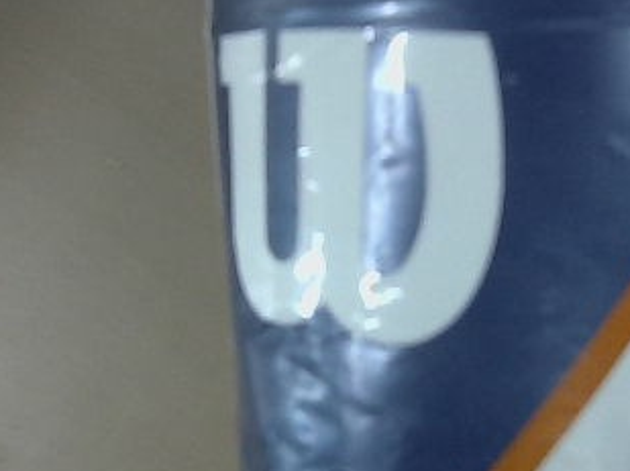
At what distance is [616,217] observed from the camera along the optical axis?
10.1 centimetres

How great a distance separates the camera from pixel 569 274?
0.10 meters

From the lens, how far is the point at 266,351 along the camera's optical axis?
0.378 ft

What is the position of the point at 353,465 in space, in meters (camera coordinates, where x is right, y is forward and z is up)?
(0.004, 0.106, -0.026)

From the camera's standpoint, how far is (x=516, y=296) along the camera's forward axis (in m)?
0.10

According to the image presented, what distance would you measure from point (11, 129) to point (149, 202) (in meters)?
0.06

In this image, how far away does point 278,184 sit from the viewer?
0.355ft

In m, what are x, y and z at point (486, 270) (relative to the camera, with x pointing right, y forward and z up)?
(0.019, 0.103, -0.004)

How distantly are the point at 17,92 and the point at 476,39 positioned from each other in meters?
0.28

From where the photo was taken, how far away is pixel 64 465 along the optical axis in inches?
13.33

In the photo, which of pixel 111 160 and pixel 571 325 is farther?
pixel 111 160

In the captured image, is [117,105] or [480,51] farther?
[117,105]

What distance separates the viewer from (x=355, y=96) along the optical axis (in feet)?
0.33

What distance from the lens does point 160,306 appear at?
1.107 ft

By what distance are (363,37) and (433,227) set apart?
21 millimetres

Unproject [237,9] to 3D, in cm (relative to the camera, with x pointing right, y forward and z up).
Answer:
(-0.9, 11.0, 2.6)

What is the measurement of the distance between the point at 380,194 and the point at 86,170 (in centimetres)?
25.8

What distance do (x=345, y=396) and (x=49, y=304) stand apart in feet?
0.84

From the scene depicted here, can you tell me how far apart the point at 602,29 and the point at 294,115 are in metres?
0.04

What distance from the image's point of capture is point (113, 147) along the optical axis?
0.34 metres
